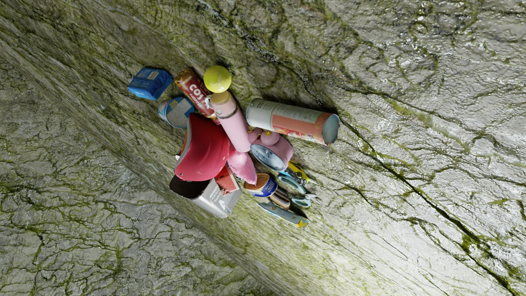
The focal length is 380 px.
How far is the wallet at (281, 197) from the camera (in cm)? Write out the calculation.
Edge pixels: (269, 195), (289, 209)
True size across the line of sight ≈ 8.4 cm
Apparent size = √((289 − 269)² + (209 − 195)²) = 24 px
Depth = focal length × true size ÷ apparent size = 380 × 8.4 ÷ 24 = 133.0 cm
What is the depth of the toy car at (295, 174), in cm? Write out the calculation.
Edge pixels: (288, 163), (309, 180)
True size across the line of sight ≈ 7.9 cm
Apparent size = √((309 − 288)² + (180 − 163)²) = 27 px
Depth = focal length × true size ÷ apparent size = 380 × 7.9 ÷ 27 = 111.2 cm
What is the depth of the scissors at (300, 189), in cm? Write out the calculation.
Edge pixels: (277, 175), (321, 205)
True size across the line of sight ≈ 17.2 cm
Apparent size = √((321 − 277)² + (205 − 175)²) = 53 px
Depth = focal length × true size ÷ apparent size = 380 × 17.2 ÷ 53 = 123.3 cm
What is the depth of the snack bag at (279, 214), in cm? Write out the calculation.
Edge pixels: (260, 202), (306, 224)
True size across the line of sight ≈ 19.3 cm
Apparent size = √((306 − 260)² + (224 − 202)²) = 51 px
Depth = focal length × true size ÷ apparent size = 380 × 19.3 ÷ 51 = 143.8 cm
